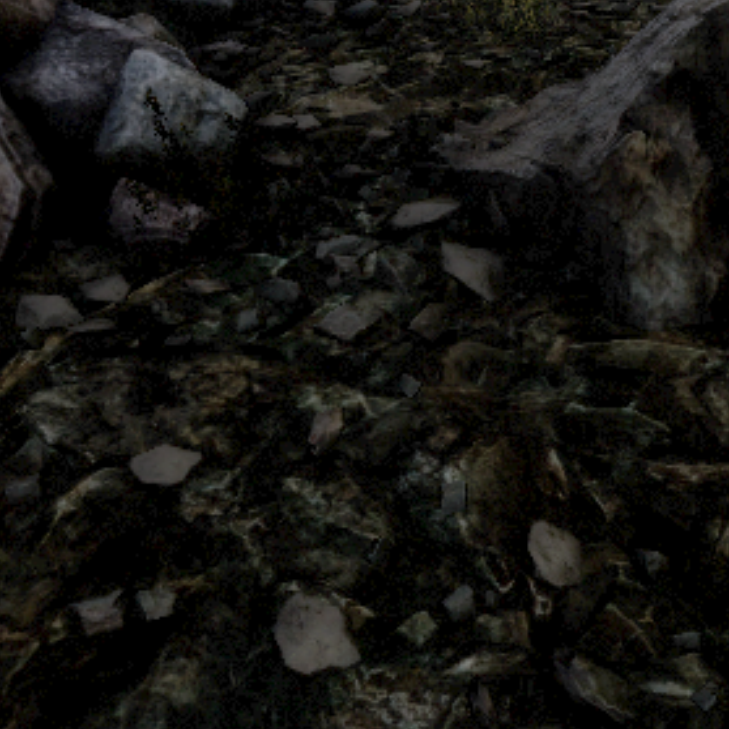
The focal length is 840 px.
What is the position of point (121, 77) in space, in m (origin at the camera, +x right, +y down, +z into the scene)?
(-0.70, -0.84, 2.53)

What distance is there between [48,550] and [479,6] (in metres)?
2.97

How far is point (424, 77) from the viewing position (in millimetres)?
3008

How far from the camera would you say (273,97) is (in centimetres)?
294

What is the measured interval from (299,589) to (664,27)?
1.85m

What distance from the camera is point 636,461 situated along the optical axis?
1578 mm

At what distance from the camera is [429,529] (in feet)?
4.92

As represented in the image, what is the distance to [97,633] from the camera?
55.0 inches

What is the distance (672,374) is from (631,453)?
0.86ft

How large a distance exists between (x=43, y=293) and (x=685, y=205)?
5.19 feet

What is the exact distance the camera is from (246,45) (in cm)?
332

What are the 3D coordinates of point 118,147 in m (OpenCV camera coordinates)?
(-0.67, -0.60, 2.39)

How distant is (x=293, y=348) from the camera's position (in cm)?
192

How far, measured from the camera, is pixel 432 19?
3.42m

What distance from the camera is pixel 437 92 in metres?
2.95

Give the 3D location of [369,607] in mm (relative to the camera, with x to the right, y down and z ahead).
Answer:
(16, 404, 1390)

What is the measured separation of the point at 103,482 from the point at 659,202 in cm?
136
